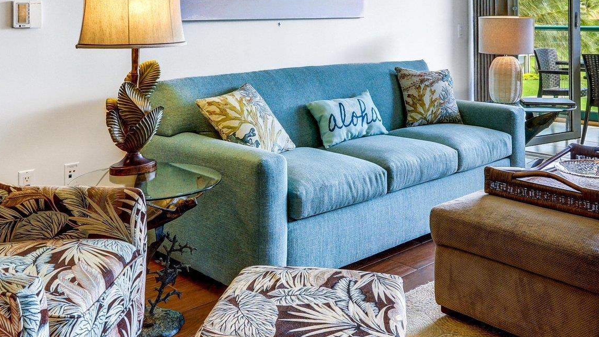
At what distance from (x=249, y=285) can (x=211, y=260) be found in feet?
4.23

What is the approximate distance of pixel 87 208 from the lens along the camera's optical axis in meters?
2.15

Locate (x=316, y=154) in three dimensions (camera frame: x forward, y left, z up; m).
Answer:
(3.39, -0.09, 0.06)

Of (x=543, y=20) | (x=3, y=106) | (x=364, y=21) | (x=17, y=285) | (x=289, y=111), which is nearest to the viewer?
(x=17, y=285)

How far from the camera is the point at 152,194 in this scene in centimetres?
241

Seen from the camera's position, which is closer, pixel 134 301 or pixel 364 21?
pixel 134 301

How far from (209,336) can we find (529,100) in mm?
4183

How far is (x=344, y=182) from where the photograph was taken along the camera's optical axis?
10.2ft

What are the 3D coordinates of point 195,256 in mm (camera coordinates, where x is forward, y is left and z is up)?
(3138, 454, -389)

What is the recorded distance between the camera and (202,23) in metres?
3.78

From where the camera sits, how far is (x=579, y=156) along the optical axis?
3.02m

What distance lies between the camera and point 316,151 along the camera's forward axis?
11.4 feet

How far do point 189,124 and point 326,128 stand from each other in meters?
0.74

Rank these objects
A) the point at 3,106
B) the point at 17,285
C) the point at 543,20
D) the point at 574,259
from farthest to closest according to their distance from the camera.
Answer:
the point at 543,20, the point at 3,106, the point at 574,259, the point at 17,285

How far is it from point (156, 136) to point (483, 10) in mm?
3134

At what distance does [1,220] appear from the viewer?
87.3 inches

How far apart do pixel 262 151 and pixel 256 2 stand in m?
1.38

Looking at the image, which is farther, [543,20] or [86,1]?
[543,20]

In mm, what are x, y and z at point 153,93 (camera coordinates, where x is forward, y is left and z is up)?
(3416, 686, 352)

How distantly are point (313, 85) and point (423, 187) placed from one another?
2.83 ft

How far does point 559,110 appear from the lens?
4827 millimetres

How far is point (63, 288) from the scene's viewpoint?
1741 millimetres
